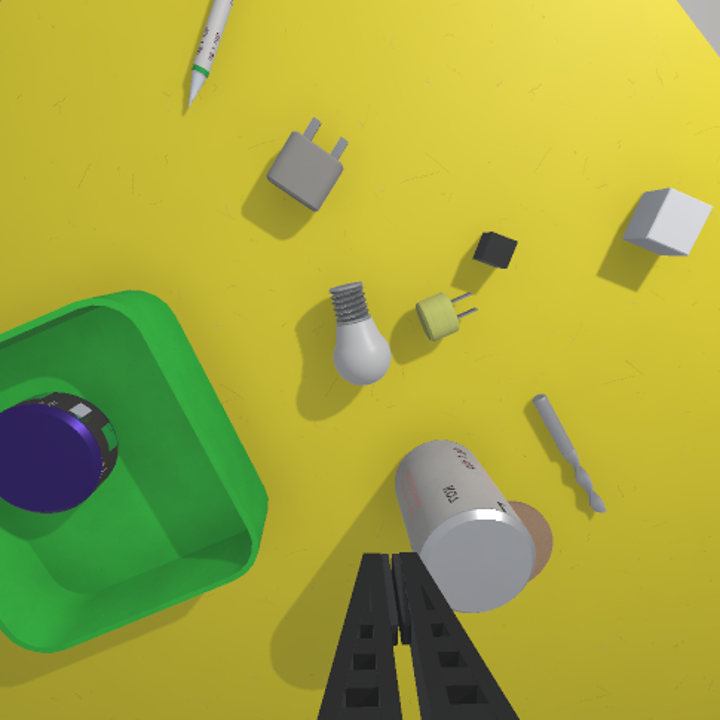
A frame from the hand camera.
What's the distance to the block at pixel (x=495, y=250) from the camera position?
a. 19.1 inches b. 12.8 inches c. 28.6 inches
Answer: b
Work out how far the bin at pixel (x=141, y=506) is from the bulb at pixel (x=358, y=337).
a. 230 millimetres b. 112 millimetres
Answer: a
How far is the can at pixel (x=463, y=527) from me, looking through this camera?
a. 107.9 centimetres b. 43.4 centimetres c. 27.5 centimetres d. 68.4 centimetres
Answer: c
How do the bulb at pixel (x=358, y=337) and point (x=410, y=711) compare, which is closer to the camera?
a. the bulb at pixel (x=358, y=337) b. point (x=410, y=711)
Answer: a
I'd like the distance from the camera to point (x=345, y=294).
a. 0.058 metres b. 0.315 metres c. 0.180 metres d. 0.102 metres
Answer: b
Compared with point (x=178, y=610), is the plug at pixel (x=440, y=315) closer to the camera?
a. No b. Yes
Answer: b
